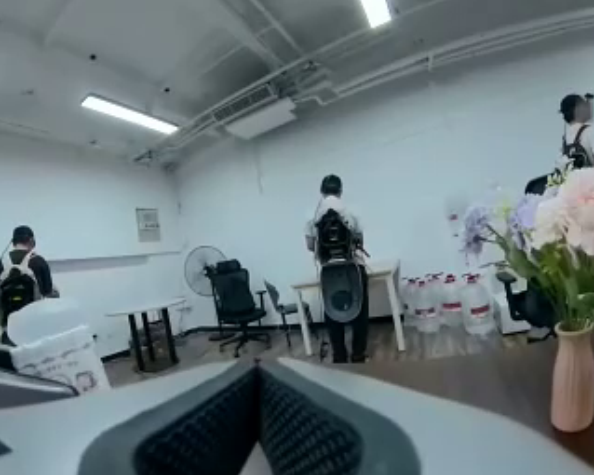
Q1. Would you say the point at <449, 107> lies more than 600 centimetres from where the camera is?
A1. No

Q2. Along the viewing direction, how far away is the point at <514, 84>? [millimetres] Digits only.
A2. 2484

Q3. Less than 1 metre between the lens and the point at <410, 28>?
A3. No

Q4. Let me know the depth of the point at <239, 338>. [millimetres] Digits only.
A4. 3495

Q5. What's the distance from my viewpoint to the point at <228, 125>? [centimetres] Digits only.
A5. 328.9

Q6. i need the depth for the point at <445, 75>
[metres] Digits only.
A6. 2.803

